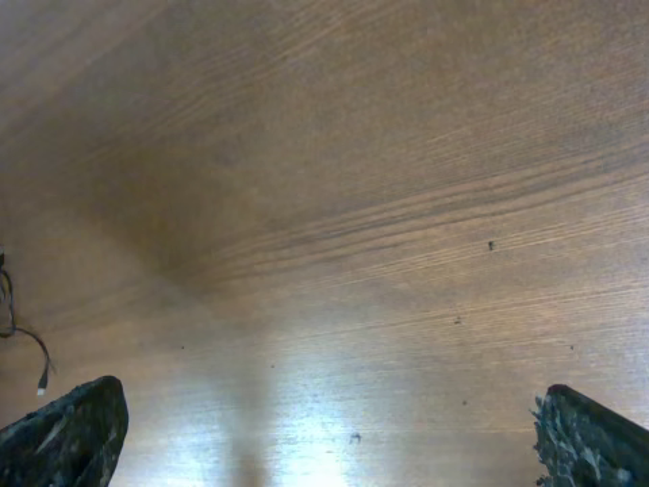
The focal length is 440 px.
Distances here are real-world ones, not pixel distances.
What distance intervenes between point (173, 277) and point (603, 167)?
418mm

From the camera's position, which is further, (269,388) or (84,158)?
(84,158)

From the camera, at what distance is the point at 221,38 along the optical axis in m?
0.398

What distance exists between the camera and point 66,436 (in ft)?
0.248

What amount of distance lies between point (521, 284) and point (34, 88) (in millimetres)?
571

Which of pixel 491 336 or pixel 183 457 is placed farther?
pixel 183 457

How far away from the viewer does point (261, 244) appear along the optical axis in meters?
0.427

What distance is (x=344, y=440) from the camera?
437 mm

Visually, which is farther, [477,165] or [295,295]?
[295,295]

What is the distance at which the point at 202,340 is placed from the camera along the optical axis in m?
0.493

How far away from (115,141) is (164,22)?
140mm

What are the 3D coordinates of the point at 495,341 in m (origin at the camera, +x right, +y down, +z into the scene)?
(0.137, 0.079, 0.348)

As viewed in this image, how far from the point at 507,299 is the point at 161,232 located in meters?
0.357

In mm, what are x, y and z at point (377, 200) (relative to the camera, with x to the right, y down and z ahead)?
(45, -36, 366)

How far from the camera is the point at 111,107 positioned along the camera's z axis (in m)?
0.476

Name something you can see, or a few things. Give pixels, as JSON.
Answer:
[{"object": "cables", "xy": [7, 300]}]

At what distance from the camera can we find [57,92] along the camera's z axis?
0.508m

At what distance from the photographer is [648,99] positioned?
10.63 inches
